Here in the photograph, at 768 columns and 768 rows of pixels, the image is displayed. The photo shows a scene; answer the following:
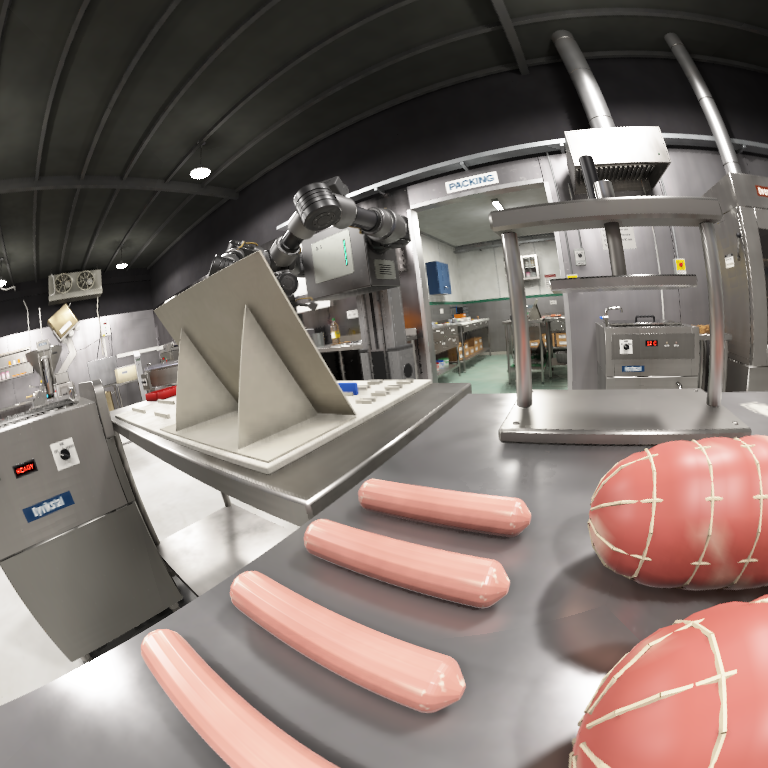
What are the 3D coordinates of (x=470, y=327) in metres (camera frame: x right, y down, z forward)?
(1.553, -1.014, 5.679)

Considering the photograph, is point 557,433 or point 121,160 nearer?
point 557,433

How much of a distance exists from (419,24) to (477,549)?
3180 mm

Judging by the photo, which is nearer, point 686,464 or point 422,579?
point 686,464

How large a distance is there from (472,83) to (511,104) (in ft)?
1.60

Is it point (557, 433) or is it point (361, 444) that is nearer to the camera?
point (557, 433)

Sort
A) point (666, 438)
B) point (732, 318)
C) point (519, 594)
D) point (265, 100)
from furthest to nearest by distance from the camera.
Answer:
point (265, 100), point (732, 318), point (666, 438), point (519, 594)

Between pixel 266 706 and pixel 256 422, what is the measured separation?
1.328 ft

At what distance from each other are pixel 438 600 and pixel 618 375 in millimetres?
2118

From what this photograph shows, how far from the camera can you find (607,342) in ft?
5.58

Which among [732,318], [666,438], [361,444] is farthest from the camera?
[732,318]

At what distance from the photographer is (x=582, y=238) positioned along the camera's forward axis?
2146 mm

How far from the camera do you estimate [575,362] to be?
242.8 centimetres

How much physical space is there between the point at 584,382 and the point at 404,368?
76.19 inches

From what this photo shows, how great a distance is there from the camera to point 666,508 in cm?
10.3

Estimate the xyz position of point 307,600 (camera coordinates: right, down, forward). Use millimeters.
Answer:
(-41, 117, 147)

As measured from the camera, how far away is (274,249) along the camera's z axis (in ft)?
2.69

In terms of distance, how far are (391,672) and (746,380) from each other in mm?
2541

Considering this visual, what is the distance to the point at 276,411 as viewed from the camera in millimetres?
498

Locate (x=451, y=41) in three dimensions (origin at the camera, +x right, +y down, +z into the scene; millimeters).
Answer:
(555, -2818, 1584)

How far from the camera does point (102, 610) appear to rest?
65.5 cm

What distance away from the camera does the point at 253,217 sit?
13.221ft

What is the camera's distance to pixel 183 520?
170.9 centimetres
